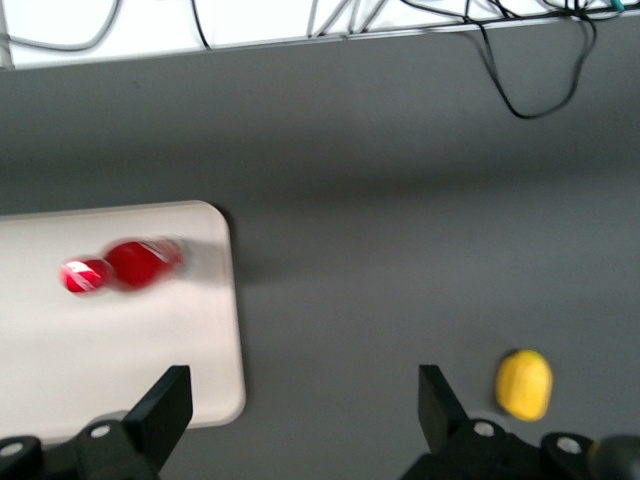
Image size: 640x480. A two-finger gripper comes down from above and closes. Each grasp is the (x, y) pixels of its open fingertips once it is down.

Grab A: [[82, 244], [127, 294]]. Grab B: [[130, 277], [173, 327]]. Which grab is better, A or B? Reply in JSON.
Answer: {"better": "A", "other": "finger_hits_object"}

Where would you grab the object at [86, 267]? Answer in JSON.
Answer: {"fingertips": [[81, 235], [135, 299]]}

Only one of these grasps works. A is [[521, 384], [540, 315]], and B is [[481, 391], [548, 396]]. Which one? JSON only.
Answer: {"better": "B", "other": "finger_hits_object"}

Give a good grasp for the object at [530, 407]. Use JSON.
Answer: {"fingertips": [[495, 406], [538, 352]]}

